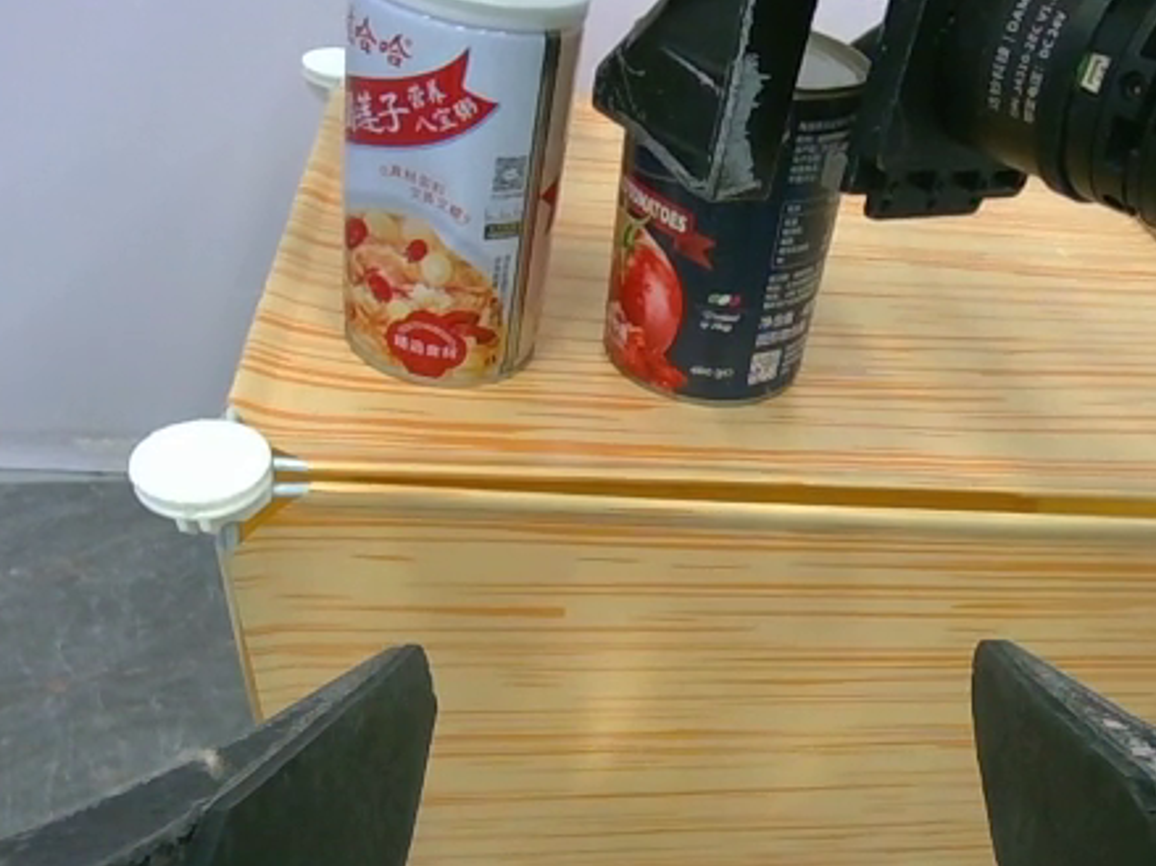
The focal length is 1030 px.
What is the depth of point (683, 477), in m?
0.311
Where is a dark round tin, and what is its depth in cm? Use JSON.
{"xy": [712, 277], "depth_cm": 32.1}
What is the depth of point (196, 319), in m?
0.672
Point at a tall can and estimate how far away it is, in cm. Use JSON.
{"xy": [467, 22], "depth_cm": 26.2}
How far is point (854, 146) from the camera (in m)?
0.251
